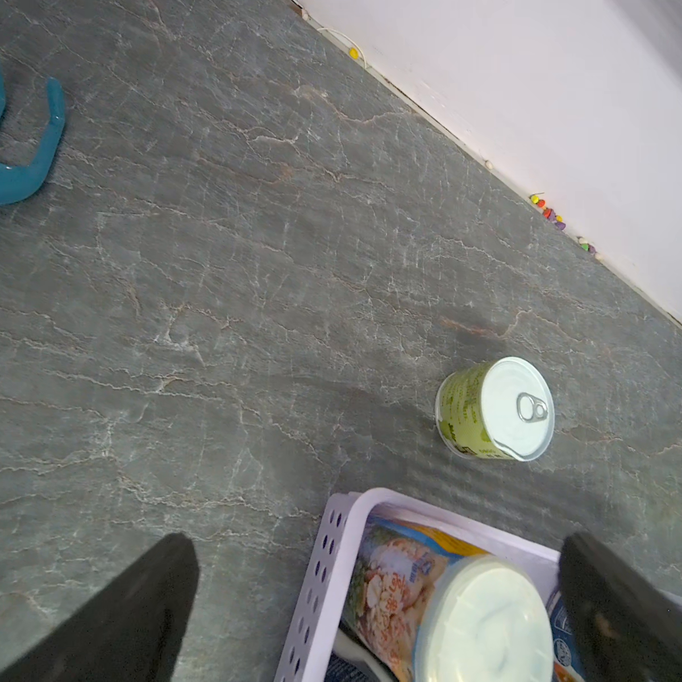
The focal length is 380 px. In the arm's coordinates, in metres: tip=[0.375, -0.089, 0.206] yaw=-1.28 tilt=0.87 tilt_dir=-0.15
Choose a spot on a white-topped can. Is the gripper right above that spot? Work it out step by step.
White-topped can: at (493, 401)
Where the gripper would land: (244, 494)
Error right in the image: about 0.166 m
Error up in the image: about 0.060 m
Image right, in the arm's axes = (cos(yaw), sin(yaw)) = (cos(-1.28), sin(-1.28)) = (0.287, -0.958)
Image up, in the arm's axes = (-sin(yaw), cos(yaw)) = (0.958, 0.287)
Move = error right * image right + error up * image up = 0.166 * (0.287, -0.958) + 0.060 * (0.958, 0.287) = (0.105, -0.142) m
Target = tip + move = (0.375, -0.089) + (0.105, -0.142) = (0.480, -0.231) m
Length of the move = sqrt(0.105^2 + (-0.142)^2) = 0.177 m
Lined up (within 0.02 m)? 0.177 >= 0.02, so no
